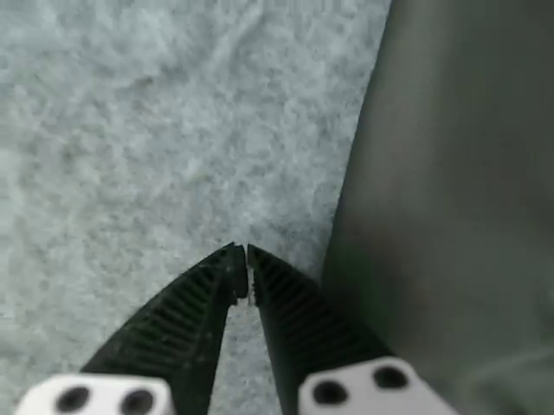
| distance camera to the surface at (58, 217) (cm) | 12.2 |
| the surface at (513, 97) depth from viewpoint (cm) | 11.2 |
| range to the surface at (386, 296) (cm) | 13.2 |
| camera-to-dark green shirt located at (459, 173) distance (cm) | 11.7 |
| the surface at (521, 87) camera depth (cm) | 11.2 |
